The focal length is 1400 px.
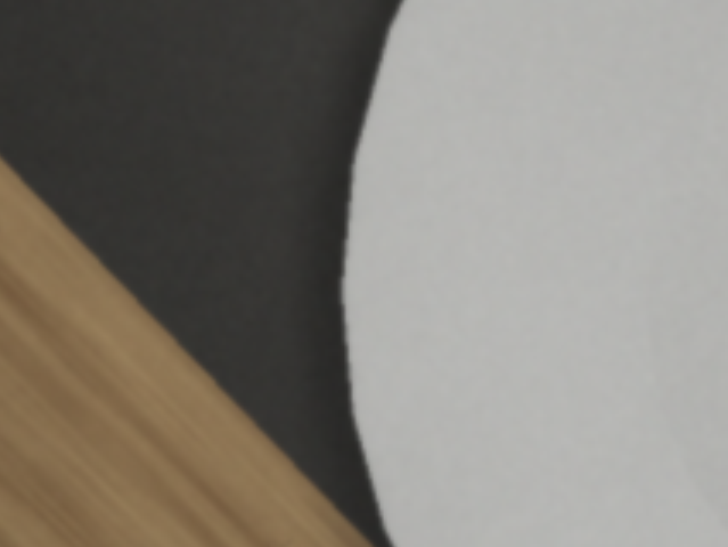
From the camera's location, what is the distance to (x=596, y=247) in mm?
247

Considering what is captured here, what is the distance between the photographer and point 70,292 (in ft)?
0.87

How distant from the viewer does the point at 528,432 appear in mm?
251

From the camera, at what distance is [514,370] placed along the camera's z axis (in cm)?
24.8

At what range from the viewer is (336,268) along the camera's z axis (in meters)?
0.26

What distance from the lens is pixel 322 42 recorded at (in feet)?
0.82
